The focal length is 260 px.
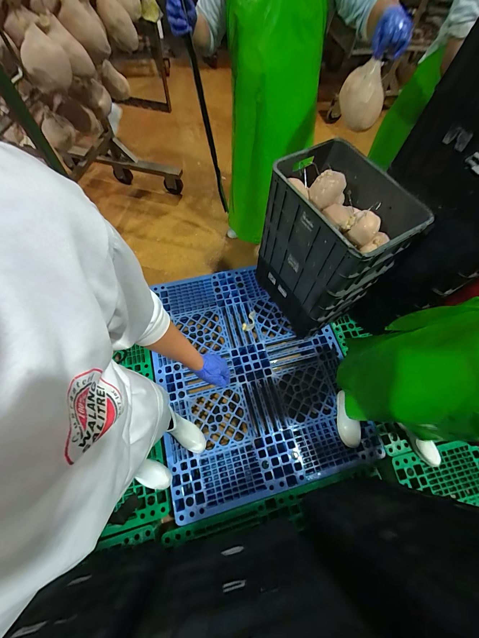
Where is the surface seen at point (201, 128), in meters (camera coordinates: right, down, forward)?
(-0.344, -1.705, 2.350)

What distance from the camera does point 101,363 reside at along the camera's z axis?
0.224 meters

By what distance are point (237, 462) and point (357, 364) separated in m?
0.696

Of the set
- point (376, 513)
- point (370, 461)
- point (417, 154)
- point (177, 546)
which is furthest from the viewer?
point (370, 461)

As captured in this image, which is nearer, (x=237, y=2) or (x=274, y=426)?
(x=237, y=2)

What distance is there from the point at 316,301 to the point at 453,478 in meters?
1.038

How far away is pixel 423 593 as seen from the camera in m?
0.463

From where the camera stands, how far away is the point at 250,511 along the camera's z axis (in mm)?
1114

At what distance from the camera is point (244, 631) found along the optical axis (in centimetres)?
53.1

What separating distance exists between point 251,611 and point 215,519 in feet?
1.827

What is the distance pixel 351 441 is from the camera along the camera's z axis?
1.216 metres

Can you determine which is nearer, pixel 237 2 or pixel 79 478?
pixel 79 478

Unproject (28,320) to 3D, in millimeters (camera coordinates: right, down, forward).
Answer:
(-122, 1, 152)

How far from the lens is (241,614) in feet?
1.901

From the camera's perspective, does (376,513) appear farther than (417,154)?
No

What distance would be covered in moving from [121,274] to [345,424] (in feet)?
4.003

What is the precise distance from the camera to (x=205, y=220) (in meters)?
1.939

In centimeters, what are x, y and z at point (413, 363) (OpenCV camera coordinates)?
(50.5, 13.0, 75.9)

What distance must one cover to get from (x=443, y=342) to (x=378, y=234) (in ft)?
1.748

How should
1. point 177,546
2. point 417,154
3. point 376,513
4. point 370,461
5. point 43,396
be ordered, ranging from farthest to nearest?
1. point 370,461
2. point 177,546
3. point 417,154
4. point 376,513
5. point 43,396

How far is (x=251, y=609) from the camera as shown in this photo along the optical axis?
1.933 ft

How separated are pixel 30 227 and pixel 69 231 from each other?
2.3cm

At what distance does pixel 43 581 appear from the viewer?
0.186m
